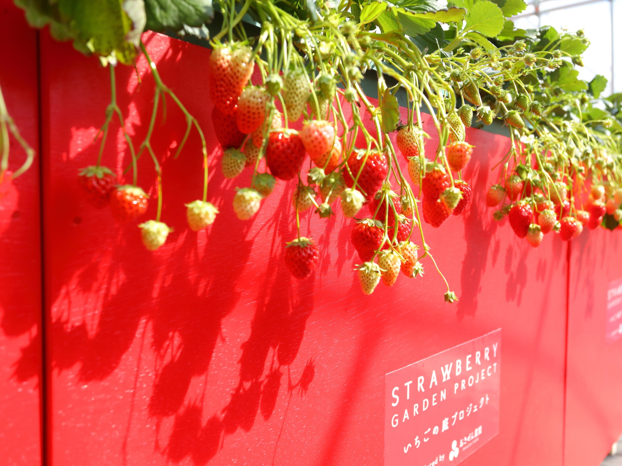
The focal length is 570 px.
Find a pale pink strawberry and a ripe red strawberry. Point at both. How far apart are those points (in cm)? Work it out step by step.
Pale pink strawberry: pixel (251, 109), depth ≈ 38.2 cm
Ripe red strawberry: pixel (229, 74), depth ≈ 39.7 cm
Gap across the image ≈ 3.3 cm
Depth gap = 39.7 − 38.2 = 1.5 cm
Distance = √(gap across the image² + depth gap²) = √(3.3² + 1.5²) = 3.6 cm
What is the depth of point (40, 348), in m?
0.41
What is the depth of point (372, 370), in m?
0.70
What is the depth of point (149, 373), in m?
0.47
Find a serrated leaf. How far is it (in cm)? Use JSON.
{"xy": [389, 112], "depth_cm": 48.6}
